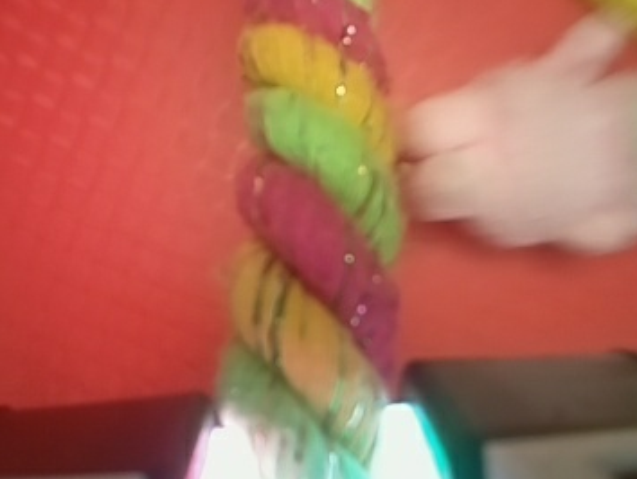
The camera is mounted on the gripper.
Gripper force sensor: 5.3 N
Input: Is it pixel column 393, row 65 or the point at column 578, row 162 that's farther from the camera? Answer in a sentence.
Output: Pixel column 393, row 65 is deeper.
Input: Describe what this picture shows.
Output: A blurry close-up shows a twisted rope of green, yellow and dark pink strands over a red surface, with a pale hand on the right and dark gripper parts along the bottom.
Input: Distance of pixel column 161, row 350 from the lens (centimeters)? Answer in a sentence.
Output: Its depth is about 15.6 cm.
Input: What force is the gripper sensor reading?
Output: It reads 5.3 N.
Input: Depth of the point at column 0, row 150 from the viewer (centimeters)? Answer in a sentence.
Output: The point at column 0, row 150 sits about 15.4 cm away.
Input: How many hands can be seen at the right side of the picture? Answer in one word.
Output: One
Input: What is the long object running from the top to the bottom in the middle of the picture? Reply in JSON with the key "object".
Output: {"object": "twisted rope"}
